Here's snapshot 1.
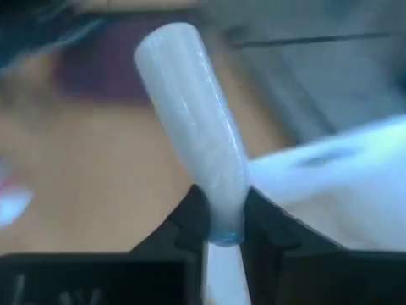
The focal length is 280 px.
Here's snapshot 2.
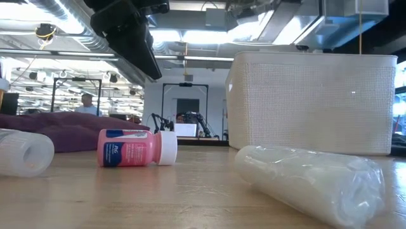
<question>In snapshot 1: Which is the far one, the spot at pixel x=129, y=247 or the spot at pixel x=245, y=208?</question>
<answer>The spot at pixel x=129, y=247.</answer>
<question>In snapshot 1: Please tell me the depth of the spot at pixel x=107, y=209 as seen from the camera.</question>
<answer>0.38 meters.</answer>
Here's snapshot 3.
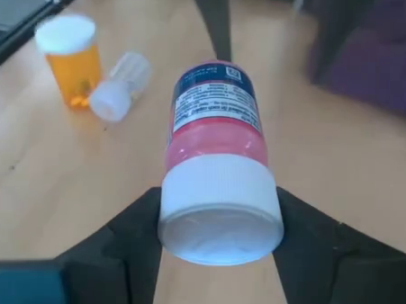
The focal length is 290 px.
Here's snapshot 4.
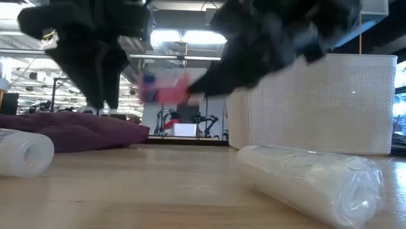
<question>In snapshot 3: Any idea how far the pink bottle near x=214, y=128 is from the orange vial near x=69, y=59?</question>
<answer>0.17 meters.</answer>
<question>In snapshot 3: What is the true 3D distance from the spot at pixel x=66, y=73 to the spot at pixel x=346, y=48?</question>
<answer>0.25 meters.</answer>
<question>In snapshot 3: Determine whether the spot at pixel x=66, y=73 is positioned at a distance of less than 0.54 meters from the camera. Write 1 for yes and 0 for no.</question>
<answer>1</answer>
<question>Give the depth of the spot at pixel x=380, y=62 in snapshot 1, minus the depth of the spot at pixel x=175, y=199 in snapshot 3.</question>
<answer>2.45 meters.</answer>
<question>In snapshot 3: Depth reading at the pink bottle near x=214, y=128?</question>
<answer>0.10 meters.</answer>
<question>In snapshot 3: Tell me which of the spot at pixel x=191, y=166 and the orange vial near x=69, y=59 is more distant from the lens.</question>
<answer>The orange vial near x=69, y=59.</answer>
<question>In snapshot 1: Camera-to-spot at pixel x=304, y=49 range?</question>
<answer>2.47 meters.</answer>
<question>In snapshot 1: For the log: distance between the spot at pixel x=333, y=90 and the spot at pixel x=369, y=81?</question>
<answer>0.46 meters.</answer>
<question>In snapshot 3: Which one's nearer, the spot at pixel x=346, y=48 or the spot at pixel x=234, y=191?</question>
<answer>The spot at pixel x=234, y=191.</answer>
